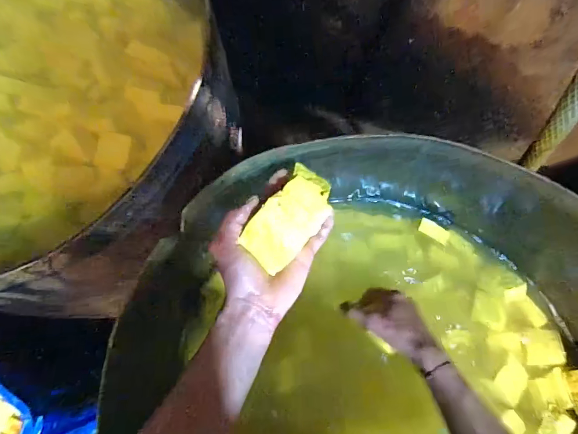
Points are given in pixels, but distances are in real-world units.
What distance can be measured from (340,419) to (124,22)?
689 mm

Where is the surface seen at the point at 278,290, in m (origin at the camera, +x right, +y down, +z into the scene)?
(-0.010, 0.072, 0.346)

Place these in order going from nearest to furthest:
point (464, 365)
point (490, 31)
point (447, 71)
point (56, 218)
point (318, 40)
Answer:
point (56, 218) → point (464, 365) → point (490, 31) → point (447, 71) → point (318, 40)

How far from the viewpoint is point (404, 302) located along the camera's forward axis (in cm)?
47.1

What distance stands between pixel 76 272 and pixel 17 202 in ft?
0.57

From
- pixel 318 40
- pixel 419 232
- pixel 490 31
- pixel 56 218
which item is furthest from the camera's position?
pixel 318 40

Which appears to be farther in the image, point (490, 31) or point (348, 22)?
point (348, 22)

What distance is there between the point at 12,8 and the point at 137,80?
23.5 centimetres

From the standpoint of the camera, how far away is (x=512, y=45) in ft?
2.50

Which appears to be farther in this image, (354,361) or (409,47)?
(409,47)

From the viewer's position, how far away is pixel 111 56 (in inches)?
20.93

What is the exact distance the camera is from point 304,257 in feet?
1.22

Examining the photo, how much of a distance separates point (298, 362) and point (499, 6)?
794 mm

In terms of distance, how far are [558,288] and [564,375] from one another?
125mm

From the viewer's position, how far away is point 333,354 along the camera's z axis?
0.56 metres

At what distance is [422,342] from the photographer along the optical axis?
424 mm

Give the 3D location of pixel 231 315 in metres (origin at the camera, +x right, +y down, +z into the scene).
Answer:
(-0.051, 0.089, 0.318)

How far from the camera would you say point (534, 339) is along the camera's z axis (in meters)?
0.52

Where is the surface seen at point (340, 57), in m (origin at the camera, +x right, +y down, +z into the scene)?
(0.149, -0.463, 1.023)

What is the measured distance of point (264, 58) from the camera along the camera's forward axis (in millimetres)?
1070

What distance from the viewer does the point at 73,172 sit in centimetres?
46.3

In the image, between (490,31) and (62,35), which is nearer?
(62,35)

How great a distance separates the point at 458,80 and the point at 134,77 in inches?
29.99
